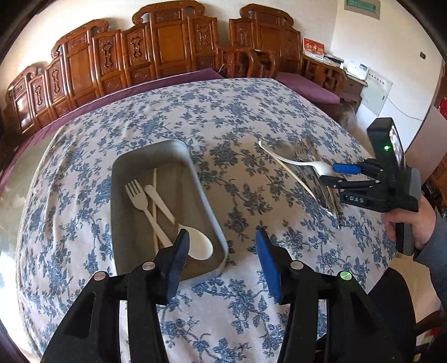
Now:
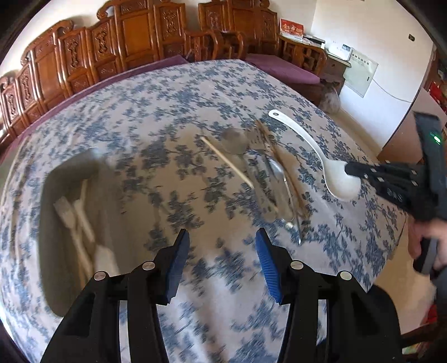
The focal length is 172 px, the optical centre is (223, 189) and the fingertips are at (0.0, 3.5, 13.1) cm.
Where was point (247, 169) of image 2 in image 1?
[297, 172]
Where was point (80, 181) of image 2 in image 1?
[149, 169]
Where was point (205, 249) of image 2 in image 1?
[275, 227]
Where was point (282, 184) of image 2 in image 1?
[323, 185]
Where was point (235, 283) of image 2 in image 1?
[297, 253]
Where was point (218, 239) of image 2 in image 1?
[283, 220]
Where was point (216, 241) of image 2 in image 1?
[283, 221]
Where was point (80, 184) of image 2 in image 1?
[152, 172]
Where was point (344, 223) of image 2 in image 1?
[366, 217]
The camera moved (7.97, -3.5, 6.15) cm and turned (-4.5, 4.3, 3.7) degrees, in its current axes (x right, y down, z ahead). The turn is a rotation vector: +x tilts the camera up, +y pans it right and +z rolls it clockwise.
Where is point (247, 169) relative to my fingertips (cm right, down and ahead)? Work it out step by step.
Same point in image 1: (297, 172)
Lens distortion: too large to triangulate
Depth ≈ 24.8 cm
Right of the camera = (x - centre x) · depth / focal length = (247 - 223) · 24.8 / 172 = 3.5 cm
Down from the camera = (y - centre y) · depth / focal length = (169 - 189) · 24.8 / 172 = -2.9 cm
From the fingertips = (right, down, depth) - fingertips = (3.5, -2.9, 24.8) - (0.0, 3.5, 13.1) = (3.5, -6.4, 11.7) cm
If I closed now, would that point be between the fingertips? no
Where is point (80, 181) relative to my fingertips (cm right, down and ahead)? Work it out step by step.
Same point in image 1: (149, 169)
Lens distortion: too large to triangulate
Depth ≈ 21.0 cm
Right of the camera ≈ -23.6 cm
Down from the camera ≈ -1.4 cm
From the fingertips = (right, down, depth) - fingertips = (-23.6, -1.4, 21.0) - (0.0, 3.5, 13.1) = (-23.6, -4.9, 7.9) cm
If I closed now, would that point be between the fingertips? no
